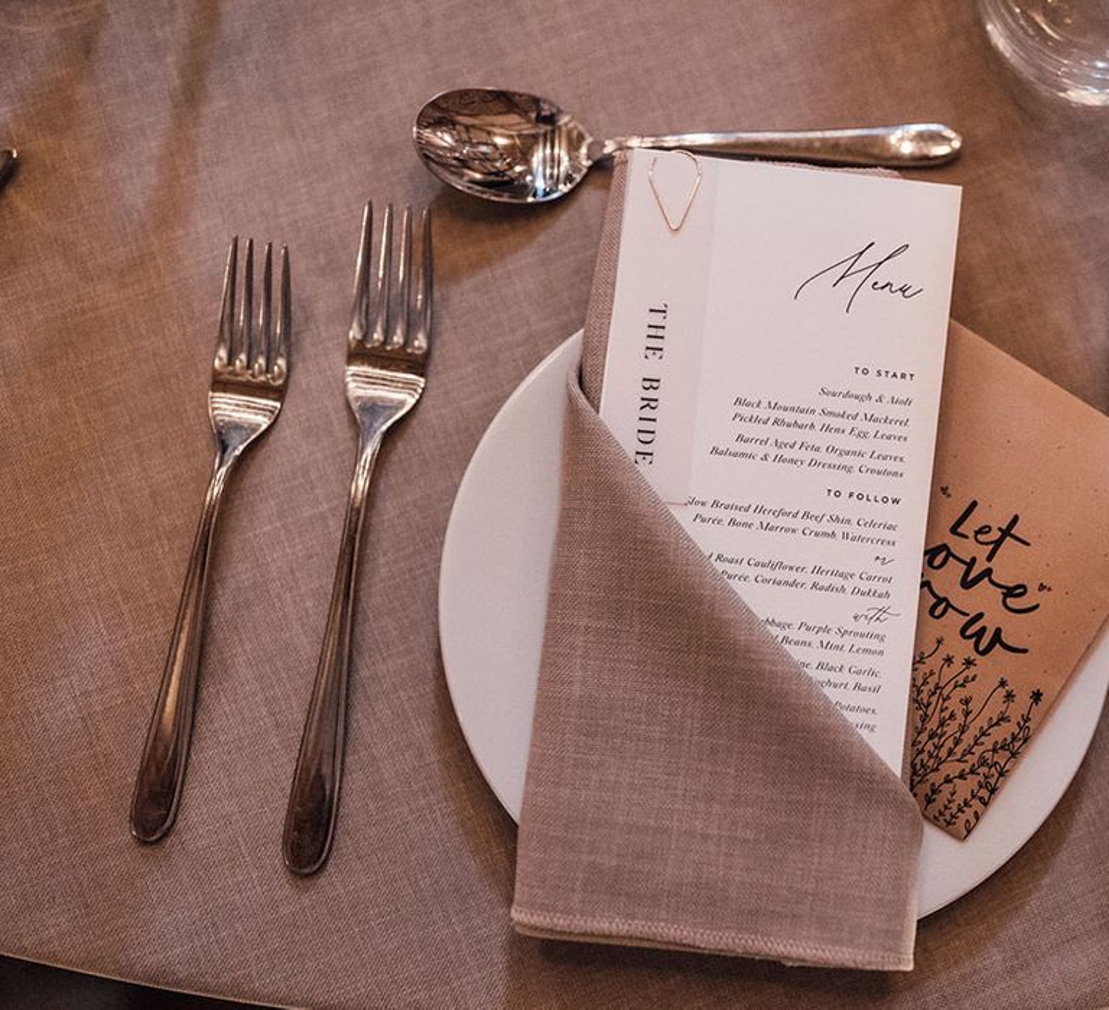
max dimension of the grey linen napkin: 9.1 inches
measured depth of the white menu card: 19.8 inches
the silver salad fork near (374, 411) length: 8.4 inches
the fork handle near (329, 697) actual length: 5.3 inches
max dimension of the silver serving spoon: 6.9 inches
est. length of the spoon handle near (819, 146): 4.6 inches
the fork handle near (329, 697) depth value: 20.2 inches
